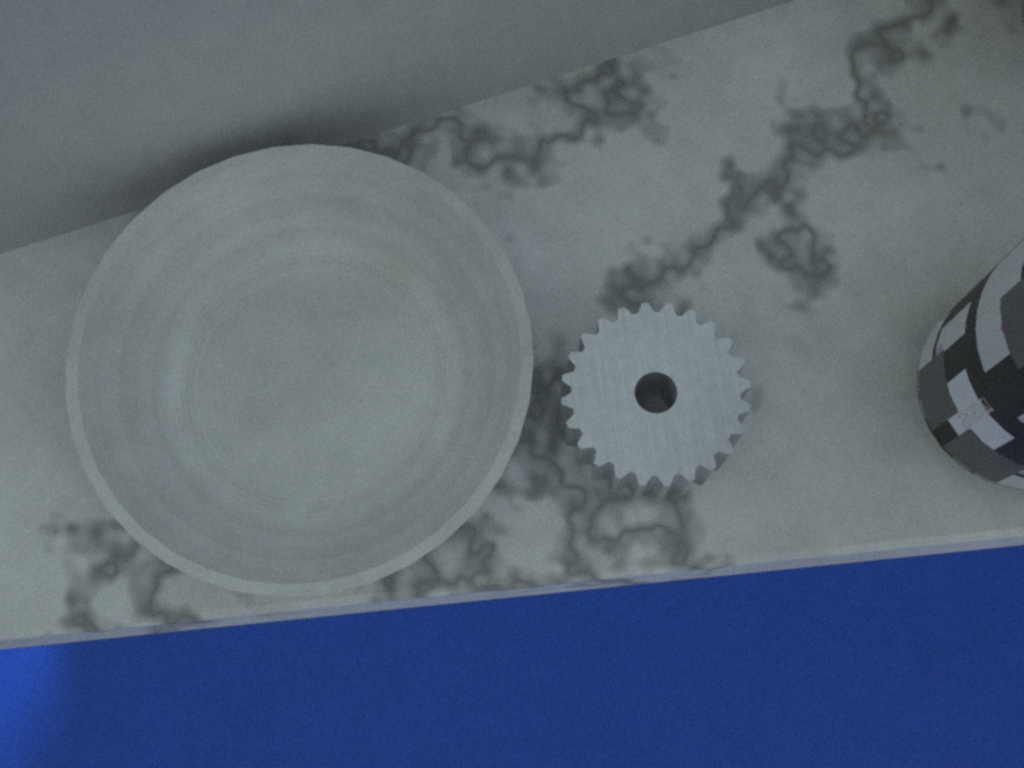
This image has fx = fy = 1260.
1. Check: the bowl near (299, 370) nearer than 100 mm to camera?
no
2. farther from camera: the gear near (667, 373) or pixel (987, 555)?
pixel (987, 555)
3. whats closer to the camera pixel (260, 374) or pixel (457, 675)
pixel (260, 374)
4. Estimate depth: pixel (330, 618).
1179 mm
